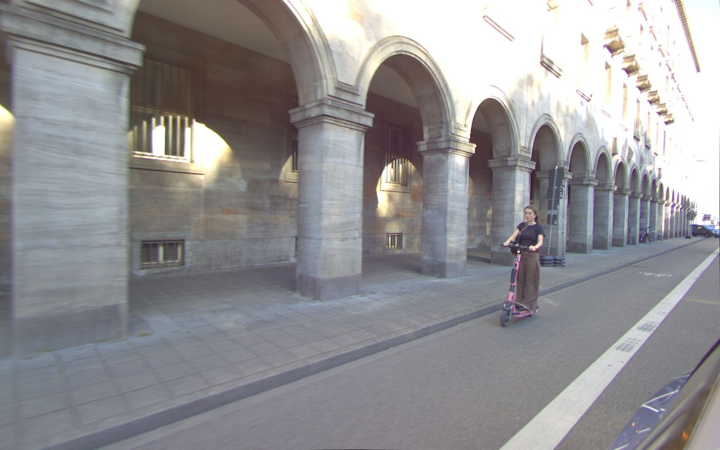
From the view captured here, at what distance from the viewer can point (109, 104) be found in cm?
392

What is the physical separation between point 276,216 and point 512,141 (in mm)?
7111

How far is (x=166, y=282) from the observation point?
21.9 feet

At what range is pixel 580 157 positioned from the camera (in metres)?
16.1

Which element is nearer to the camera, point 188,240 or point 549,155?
point 188,240

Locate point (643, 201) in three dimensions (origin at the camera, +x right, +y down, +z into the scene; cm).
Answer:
(1844, -120, 2383)

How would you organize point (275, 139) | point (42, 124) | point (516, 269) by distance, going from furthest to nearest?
1. point (275, 139)
2. point (516, 269)
3. point (42, 124)

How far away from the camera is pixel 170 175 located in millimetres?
7585

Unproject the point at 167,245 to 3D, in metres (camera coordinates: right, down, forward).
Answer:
(-3.98, 0.51, 7.88)

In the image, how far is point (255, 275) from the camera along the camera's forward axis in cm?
763

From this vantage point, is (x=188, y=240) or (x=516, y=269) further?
(x=188, y=240)

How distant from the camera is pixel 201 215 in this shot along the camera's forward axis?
26.3ft

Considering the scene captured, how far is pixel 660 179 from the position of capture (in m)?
28.1

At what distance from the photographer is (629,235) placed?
21.4 metres

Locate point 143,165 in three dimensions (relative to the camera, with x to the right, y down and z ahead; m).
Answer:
(-4.08, -1.03, 7.17)

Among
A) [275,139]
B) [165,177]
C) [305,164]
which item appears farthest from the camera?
[275,139]

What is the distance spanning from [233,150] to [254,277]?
292cm

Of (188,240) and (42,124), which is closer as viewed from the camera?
(42,124)

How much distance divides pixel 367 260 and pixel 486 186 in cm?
881

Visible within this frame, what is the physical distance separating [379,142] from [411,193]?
2234 mm

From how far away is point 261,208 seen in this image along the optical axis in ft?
29.5

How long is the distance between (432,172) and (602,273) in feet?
21.4

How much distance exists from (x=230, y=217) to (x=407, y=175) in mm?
6519
